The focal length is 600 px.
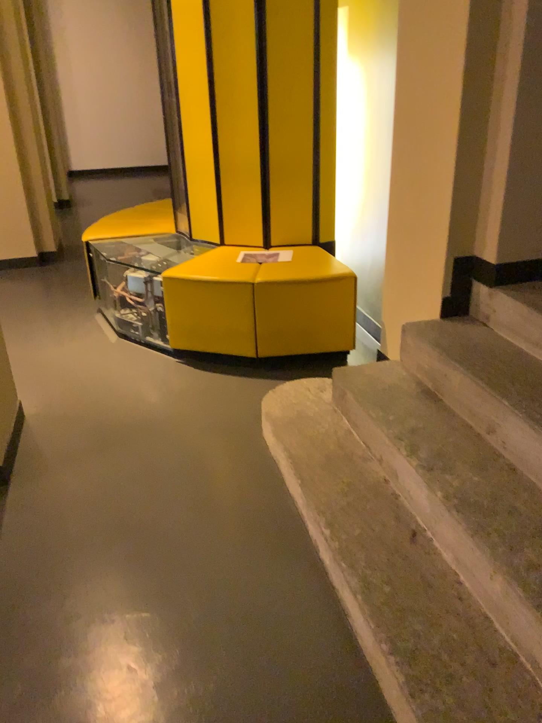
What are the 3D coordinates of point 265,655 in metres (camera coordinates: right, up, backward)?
(-0.01, -0.79, -1.58)

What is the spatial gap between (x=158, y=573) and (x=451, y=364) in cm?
121

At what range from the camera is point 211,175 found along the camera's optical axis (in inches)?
137

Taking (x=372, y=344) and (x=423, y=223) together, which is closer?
(x=423, y=223)

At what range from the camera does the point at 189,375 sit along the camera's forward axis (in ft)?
10.2

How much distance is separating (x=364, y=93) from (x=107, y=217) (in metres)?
1.95

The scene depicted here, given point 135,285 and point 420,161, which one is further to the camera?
point 135,285

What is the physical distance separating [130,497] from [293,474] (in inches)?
24.4

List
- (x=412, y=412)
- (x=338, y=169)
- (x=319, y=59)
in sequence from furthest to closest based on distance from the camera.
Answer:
(x=338, y=169) > (x=319, y=59) > (x=412, y=412)

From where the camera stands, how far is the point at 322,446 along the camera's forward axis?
2.23m

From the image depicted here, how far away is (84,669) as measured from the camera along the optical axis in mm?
1562

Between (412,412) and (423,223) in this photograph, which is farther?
(423,223)

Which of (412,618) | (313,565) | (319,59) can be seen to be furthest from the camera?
(319,59)

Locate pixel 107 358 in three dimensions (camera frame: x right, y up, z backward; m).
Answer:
(-0.90, -0.03, -3.33)

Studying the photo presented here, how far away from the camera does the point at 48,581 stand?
1.85 metres

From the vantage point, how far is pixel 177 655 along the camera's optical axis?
1594mm

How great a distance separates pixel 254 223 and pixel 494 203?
5.11 feet

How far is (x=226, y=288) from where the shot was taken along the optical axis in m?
3.01

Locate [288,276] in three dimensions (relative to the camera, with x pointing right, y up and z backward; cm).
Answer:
(9, 38, -296)

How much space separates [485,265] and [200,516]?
1.42 meters

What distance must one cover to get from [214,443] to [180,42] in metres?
2.16

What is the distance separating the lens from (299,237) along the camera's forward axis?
348 centimetres

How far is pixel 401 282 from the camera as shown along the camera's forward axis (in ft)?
8.96
